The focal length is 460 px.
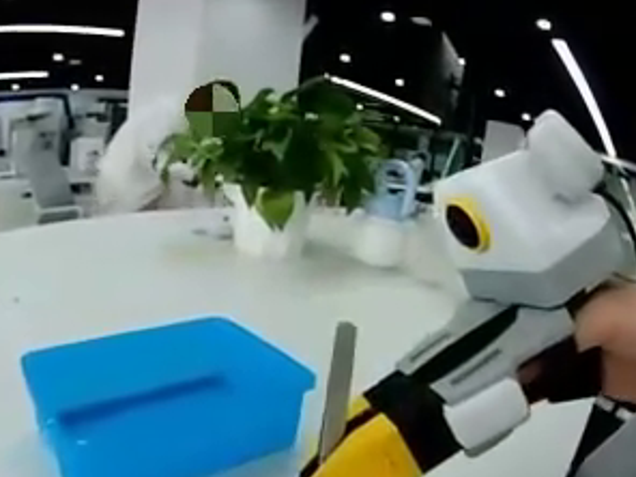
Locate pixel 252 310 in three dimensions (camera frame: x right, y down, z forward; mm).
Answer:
(-79, 87, 541)

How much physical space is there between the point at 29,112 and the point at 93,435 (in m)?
5.287

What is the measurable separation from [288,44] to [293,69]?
214 mm

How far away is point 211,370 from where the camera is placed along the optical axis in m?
0.351

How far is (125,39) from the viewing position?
4.414 meters

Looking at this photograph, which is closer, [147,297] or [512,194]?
[512,194]

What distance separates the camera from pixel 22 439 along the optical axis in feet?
0.777

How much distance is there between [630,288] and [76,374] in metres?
0.336

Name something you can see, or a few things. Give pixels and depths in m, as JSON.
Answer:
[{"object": "tweezers", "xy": [334, 409], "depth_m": 0.186}]

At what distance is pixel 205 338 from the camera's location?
1.136 feet

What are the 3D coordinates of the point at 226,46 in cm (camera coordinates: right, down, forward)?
(-55.9, -138.8, 294.9)

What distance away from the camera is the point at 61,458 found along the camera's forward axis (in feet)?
0.580

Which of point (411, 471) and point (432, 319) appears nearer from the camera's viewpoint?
point (411, 471)

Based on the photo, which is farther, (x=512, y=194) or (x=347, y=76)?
(x=347, y=76)

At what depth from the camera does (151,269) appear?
666 mm

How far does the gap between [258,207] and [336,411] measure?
59.6 centimetres

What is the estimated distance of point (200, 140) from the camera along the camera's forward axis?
0.771 m

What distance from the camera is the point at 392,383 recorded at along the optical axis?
0.211 m
